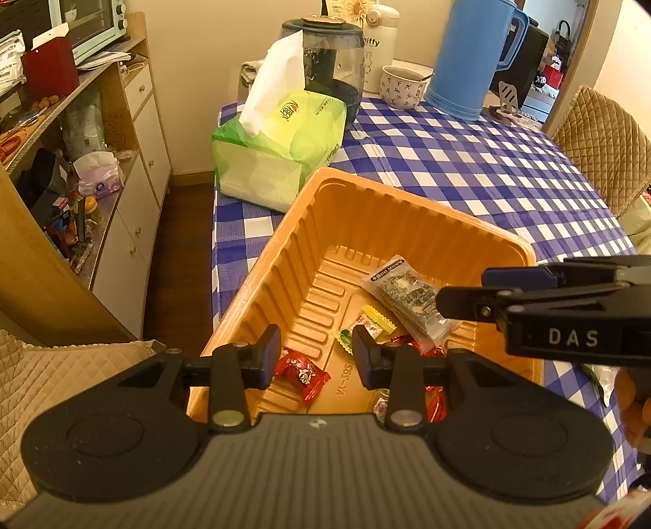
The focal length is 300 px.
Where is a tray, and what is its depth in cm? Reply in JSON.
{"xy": [407, 203], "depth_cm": 24.3}
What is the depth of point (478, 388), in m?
0.07
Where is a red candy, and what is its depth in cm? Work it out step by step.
Pixel: (303, 372)
Endpoints: (291, 385), (311, 360)
Size in the image = √((311 - 291)² + (385 - 360)²) = 32 px
Actual size ≈ 2.2 cm
Depth = focal length × actual size / size in the image = 300 × 2.2 / 32 = 20.6 cm
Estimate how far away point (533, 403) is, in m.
0.05
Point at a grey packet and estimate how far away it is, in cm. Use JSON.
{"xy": [411, 296], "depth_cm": 22.7}
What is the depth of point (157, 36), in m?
0.80
